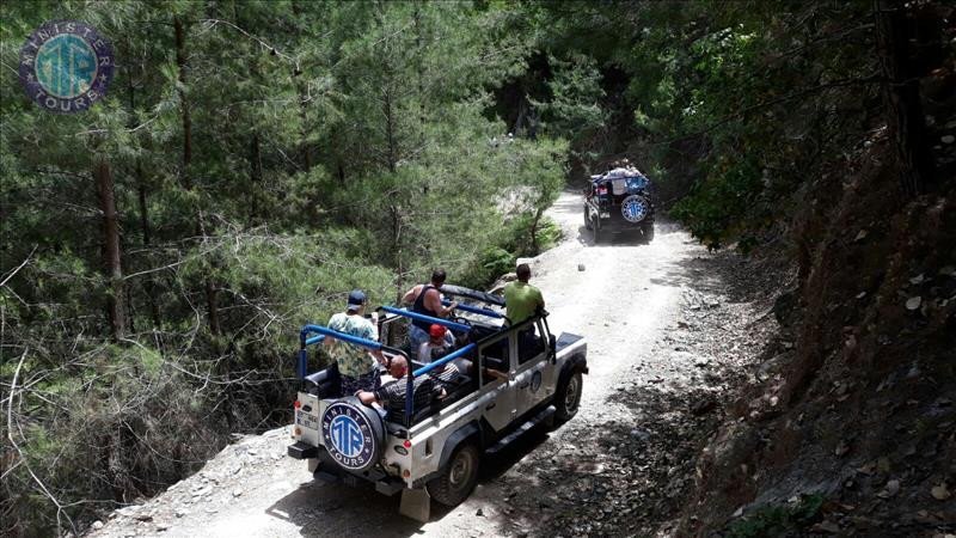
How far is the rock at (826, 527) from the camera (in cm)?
447.5
